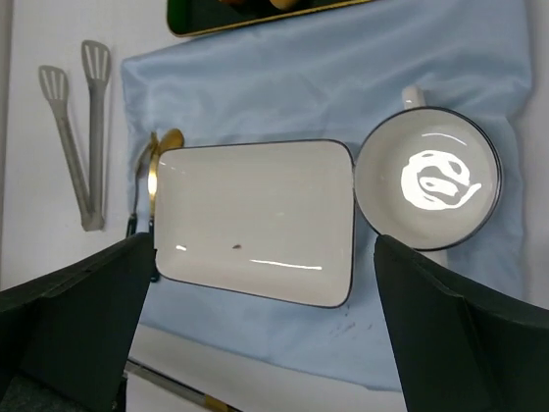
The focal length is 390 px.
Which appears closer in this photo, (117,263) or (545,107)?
(117,263)

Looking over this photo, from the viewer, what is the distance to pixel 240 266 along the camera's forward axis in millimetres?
418

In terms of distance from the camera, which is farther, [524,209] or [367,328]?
[367,328]

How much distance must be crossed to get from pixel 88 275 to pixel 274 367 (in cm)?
35.3

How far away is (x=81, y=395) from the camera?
0.099 metres

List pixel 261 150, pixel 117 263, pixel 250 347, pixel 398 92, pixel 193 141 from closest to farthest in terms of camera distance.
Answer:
pixel 117 263, pixel 398 92, pixel 261 150, pixel 250 347, pixel 193 141

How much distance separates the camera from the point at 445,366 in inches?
3.49

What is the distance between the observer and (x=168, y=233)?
0.464 meters

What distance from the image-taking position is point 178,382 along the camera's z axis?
0.497 m

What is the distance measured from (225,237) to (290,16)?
0.789 feet

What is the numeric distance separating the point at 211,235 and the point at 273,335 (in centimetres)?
12.8

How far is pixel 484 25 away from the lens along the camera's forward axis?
285 mm

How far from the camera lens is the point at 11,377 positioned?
7.3cm

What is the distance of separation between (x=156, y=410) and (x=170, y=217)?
0.849ft

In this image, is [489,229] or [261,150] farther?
[261,150]

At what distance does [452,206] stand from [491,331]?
25.2cm

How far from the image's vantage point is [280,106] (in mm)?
397

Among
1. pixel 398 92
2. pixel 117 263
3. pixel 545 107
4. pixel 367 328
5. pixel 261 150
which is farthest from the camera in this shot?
pixel 261 150

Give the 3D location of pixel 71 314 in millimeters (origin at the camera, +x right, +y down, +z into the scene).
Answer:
(-49, 26, 93)

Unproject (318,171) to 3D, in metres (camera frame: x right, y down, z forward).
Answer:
(0.040, -0.032, 0.355)

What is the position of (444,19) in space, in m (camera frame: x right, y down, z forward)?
(0.136, -0.150, 0.300)

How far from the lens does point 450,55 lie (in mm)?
301

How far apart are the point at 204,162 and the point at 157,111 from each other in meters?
0.124
